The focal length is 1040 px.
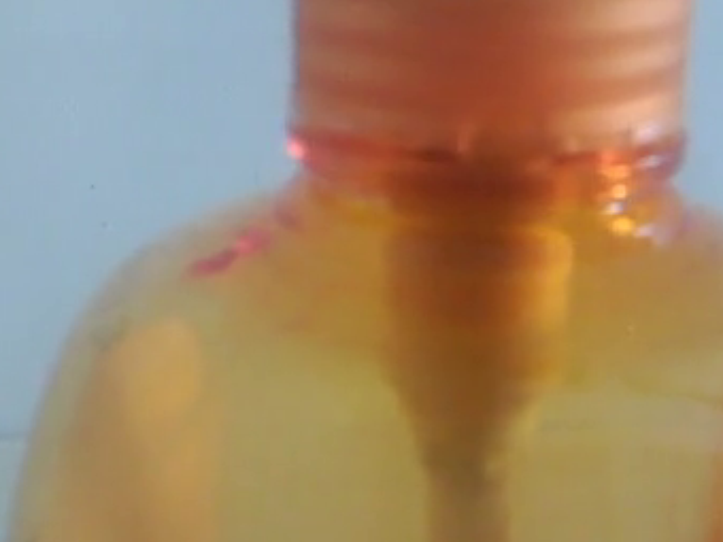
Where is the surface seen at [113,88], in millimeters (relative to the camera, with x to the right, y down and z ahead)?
(-95, -71, 424)

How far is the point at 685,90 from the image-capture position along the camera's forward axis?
0.448 meters

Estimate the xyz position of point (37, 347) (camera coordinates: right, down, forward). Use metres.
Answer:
(-0.137, 0.033, 0.465)

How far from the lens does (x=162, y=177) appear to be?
0.442 meters

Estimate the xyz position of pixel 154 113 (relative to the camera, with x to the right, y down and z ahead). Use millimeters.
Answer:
(-82, -62, 431)

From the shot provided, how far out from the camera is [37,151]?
0.431m

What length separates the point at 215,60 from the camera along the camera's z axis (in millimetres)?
425

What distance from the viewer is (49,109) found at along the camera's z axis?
0.424 m

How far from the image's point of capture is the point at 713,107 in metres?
0.454

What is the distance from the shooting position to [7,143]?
42.7 cm

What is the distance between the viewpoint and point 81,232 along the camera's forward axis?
0.447 metres

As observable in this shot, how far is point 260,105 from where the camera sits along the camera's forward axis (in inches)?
17.14

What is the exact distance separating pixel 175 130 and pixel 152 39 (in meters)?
0.037
